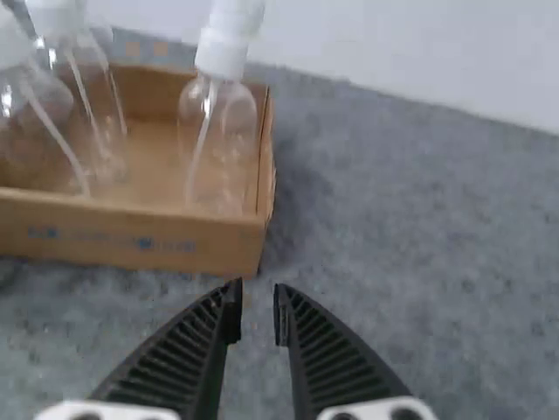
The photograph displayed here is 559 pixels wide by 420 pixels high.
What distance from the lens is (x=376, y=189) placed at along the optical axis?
1.023 feet

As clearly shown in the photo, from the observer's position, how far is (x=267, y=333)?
0.706ft

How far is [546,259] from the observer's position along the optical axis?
0.939ft

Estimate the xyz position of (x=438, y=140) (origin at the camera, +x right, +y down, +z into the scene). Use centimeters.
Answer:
(14.3, -6.7, 37.4)

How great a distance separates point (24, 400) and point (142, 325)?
59 millimetres

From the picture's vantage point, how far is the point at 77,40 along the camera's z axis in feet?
0.707

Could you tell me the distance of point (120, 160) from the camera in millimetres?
291

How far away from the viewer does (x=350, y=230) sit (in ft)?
0.909

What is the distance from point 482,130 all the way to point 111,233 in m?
0.358

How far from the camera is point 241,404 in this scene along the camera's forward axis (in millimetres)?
189

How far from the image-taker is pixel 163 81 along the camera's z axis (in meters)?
0.308

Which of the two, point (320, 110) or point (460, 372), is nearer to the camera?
point (460, 372)

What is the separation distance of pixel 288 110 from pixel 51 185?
0.207 metres

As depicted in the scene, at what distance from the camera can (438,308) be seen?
0.243 metres

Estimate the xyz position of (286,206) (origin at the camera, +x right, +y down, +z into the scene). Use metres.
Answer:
(-0.001, -0.004, 0.284)

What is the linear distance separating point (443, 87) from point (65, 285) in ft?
1.256

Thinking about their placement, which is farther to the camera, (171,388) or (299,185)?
(299,185)

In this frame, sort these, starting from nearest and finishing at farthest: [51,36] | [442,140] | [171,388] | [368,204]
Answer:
[171,388], [51,36], [368,204], [442,140]

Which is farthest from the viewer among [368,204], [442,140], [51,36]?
[442,140]

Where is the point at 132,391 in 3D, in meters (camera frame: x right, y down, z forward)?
(-0.032, 0.037, 0.080)

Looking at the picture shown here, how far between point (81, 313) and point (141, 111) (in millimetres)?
179

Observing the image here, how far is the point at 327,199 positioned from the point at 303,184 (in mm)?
23

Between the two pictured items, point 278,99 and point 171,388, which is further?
point 278,99
